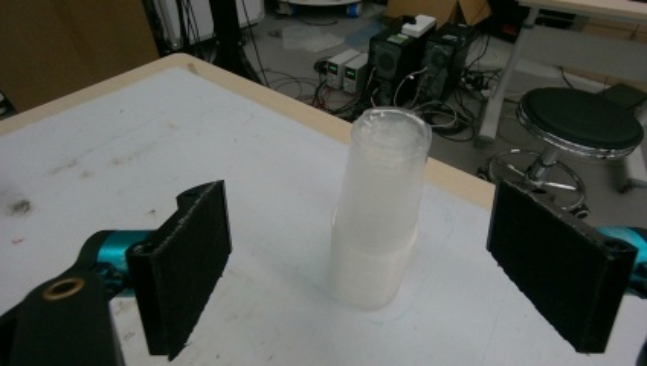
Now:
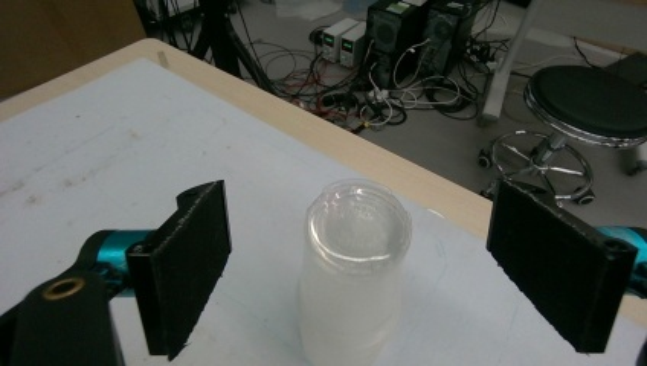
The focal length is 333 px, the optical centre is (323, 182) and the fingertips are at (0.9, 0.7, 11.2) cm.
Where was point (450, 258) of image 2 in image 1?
[457, 222]
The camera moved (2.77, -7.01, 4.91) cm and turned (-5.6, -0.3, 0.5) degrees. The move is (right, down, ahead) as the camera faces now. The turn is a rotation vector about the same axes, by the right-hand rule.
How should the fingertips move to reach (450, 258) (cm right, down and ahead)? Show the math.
Same point in image 1: (457, 222)
Lens distortion: small
With the camera's turn undone = (457, 222) rotated by (5.6, 0.3, -0.5) degrees = (458, 188)
Disparity in y = 188 − 258 = -70 px
Pixels from centre = 188 − 182 = 6 px
Depth = (focal length × move down − pixels from centre × move ahead) ÷ disparity = (333 × (-7.01) − 6 × 4.91) ÷ (-70) = (-2334.33 − 29.46) ÷ (-70) = -2363.79 ÷ (-70) = 33.8 cm
Right of the camera = (x − centre x) × depth ÷ focal length = (450 − 323) × 33.8 ÷ 333 = 12.9 cm
Down from the camera = (y − centre y) × depth ÷ focal length = (258 − 182) × 33.8 ÷ 333 = 7.7 cm
From the fingertips = (right, down, depth) − fingertips = (12.9, 7.7, 33.8) − (0.9, 0.7, 11.2) = (12.0, 7.0, 22.6) cm
Between the fingers? no
